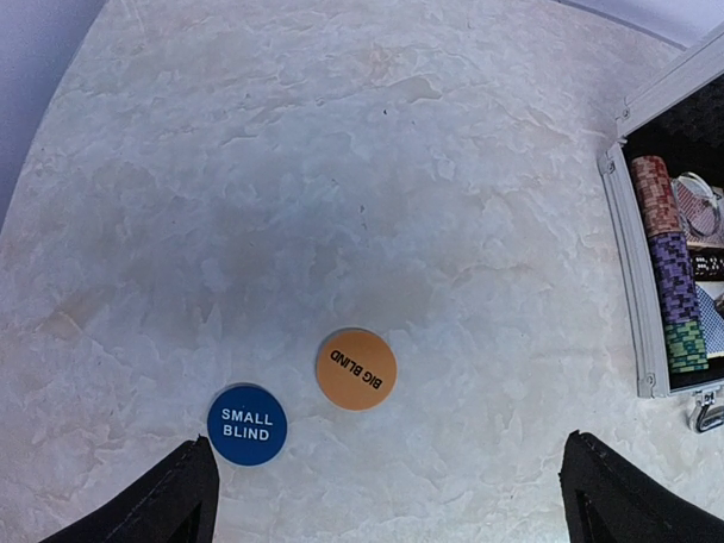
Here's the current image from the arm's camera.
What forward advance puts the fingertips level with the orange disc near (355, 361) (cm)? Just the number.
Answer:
13.5
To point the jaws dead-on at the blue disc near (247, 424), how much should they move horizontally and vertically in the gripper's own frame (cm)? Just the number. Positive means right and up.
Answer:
[-8.1, -10.1]
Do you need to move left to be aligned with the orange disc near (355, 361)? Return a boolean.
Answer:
true
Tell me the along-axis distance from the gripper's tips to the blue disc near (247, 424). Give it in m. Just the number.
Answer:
0.099
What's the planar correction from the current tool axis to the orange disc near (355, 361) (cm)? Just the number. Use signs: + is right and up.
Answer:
[-1.7, -7.9]
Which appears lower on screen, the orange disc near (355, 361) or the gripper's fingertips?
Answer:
the gripper's fingertips
